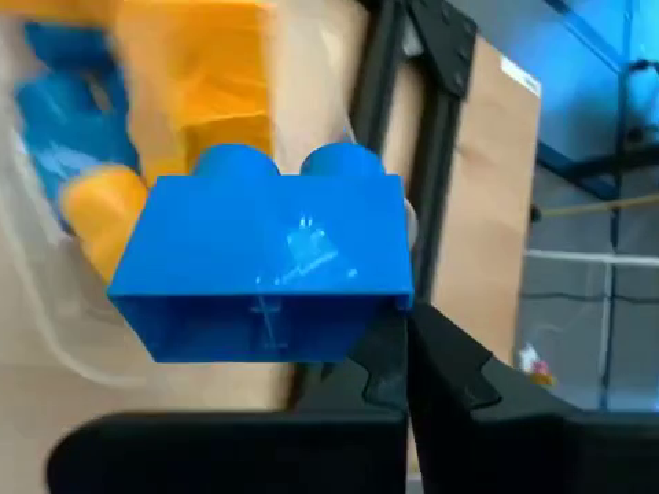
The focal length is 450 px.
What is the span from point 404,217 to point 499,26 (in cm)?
186.2

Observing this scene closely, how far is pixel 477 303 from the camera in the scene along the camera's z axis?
1.040 feet

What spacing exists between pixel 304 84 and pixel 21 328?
0.185 meters

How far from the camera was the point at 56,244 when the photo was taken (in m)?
0.201

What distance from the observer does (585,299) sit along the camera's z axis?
71.43 inches

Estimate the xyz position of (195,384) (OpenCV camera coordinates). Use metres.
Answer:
(-0.065, 0.067, 0.223)

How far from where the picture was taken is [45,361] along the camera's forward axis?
196 millimetres

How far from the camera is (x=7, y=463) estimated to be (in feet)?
0.615

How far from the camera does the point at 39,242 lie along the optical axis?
0.197 meters

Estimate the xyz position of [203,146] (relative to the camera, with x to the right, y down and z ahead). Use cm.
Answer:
(-4.1, -3.3, 15.0)

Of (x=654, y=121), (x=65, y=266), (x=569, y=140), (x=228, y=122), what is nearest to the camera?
(x=228, y=122)

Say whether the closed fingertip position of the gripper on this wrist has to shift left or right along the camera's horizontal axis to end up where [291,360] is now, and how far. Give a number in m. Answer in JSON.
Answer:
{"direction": "left", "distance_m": 0.028}

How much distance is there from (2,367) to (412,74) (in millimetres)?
268

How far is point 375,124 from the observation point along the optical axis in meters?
0.263

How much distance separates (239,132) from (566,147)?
199.2 centimetres

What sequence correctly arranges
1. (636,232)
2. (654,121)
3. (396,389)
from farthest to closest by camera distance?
(654,121) → (636,232) → (396,389)

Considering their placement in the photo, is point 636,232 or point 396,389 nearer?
point 396,389

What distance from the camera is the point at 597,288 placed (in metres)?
1.867

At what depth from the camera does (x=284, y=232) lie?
4.10 inches

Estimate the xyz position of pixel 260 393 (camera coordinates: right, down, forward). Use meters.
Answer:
(-0.036, 0.077, 0.238)

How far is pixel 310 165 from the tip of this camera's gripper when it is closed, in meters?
0.056

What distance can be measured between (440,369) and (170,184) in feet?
0.263

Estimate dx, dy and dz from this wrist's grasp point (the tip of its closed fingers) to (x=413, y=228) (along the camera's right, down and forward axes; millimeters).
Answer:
(34, -30, 165)

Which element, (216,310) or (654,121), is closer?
(216,310)

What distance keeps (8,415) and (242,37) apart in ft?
0.572

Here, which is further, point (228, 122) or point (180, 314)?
point (228, 122)

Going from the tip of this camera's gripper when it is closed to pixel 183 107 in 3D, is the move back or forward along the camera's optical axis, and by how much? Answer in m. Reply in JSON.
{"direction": "forward", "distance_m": 0.038}
